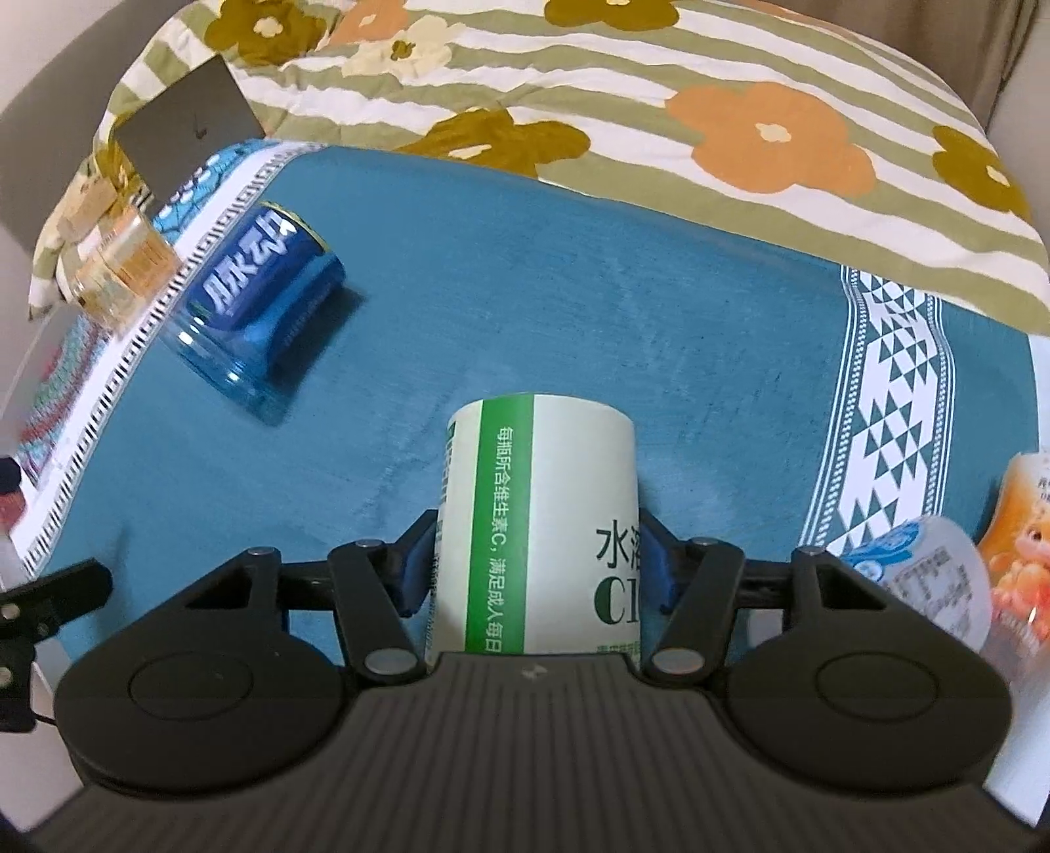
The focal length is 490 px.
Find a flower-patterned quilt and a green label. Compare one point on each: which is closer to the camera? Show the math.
Flower-patterned quilt: at (767, 123), depth ≈ 51.7 cm
Green label: at (501, 487), depth ≈ 10.5 cm
Compare the depths: 10.5 < 51.7
Answer: green label
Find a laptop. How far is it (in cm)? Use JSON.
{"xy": [202, 113], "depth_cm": 55.9}
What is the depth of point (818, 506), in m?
0.17
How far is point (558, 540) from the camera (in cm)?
10.0
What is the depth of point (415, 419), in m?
0.21
